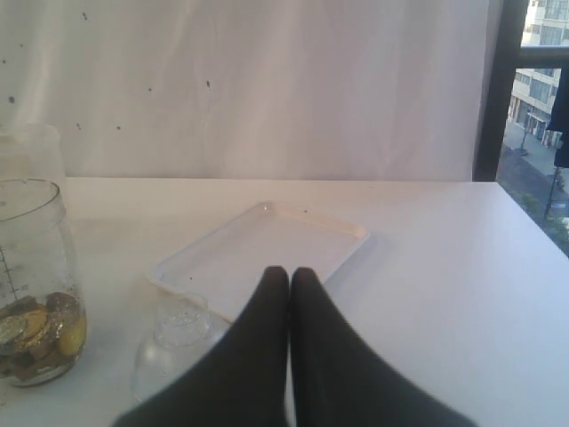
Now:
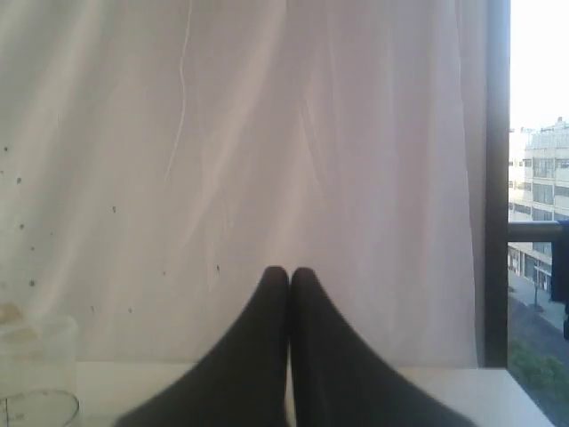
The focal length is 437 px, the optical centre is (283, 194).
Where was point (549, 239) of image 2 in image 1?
[560, 65]
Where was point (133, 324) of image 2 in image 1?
[122, 142]
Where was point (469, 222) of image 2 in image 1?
[484, 29]
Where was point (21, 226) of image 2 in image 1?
out of view
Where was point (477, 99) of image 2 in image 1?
out of view
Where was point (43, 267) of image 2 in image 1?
[17, 80]
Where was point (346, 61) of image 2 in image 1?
out of view
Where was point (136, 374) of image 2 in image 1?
[130, 188]
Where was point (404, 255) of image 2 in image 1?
[408, 68]
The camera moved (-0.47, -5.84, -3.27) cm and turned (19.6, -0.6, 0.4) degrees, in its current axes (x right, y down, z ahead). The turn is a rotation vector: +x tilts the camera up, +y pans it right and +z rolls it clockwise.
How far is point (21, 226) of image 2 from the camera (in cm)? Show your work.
Match in image 1: out of view, so can't triangulate
Depth by eye ≈ 79.0 cm
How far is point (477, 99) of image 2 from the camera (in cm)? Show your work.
Match in image 1: out of view, so can't triangulate
Depth by eye ≈ 70.5 cm
